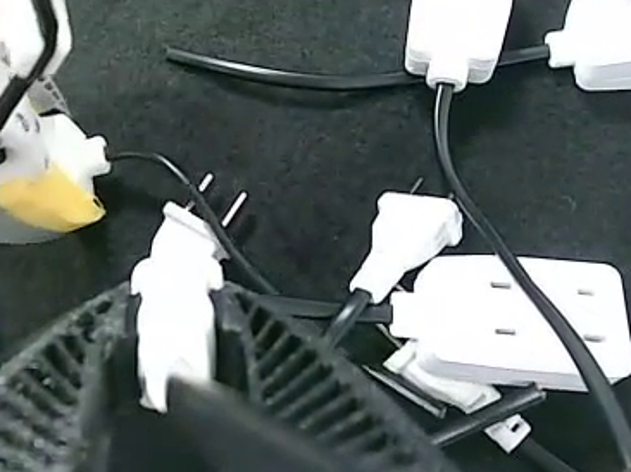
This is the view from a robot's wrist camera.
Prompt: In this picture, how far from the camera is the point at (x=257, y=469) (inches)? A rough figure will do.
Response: It's 4 in away.

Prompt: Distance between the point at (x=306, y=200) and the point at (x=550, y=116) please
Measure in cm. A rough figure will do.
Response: Roughly 8 cm in a straight line.

